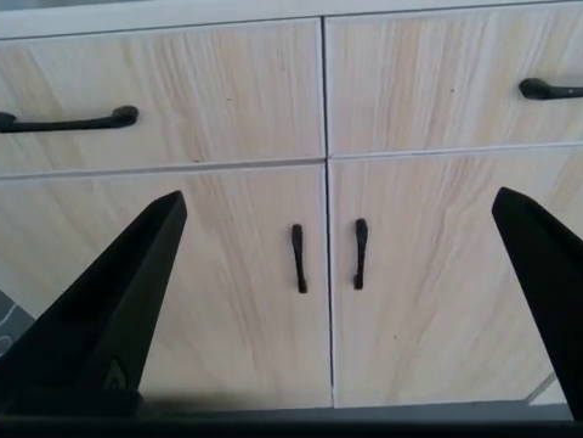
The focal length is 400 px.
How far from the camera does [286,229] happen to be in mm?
466

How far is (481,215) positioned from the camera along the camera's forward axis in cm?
48.3

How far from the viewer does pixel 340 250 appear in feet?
1.64

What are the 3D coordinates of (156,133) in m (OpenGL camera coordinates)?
(-0.122, 0.077, -0.365)

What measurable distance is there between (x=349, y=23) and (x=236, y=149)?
0.15 meters

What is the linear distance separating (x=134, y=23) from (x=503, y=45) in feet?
0.98

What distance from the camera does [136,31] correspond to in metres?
0.30

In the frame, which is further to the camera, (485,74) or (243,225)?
(243,225)

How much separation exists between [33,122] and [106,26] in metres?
0.12

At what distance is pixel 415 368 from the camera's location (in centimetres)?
78.0

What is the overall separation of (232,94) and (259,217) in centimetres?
15.1

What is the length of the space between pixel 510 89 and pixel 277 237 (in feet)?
0.95

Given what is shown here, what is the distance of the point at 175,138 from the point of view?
1.211 feet

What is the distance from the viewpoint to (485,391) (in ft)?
3.01

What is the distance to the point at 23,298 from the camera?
564 mm

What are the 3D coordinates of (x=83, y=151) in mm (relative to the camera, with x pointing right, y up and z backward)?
(-192, 62, -376)

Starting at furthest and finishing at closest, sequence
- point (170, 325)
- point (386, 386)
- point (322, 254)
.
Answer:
point (386, 386) > point (170, 325) > point (322, 254)

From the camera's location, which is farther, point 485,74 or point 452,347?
point 452,347

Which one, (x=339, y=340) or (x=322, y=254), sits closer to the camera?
(x=322, y=254)

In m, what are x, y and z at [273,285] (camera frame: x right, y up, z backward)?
(-0.024, -0.091, -0.548)

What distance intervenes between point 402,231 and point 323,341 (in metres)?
0.28

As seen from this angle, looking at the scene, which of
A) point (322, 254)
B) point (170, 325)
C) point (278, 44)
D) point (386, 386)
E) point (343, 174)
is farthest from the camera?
point (386, 386)

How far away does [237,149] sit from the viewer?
381mm
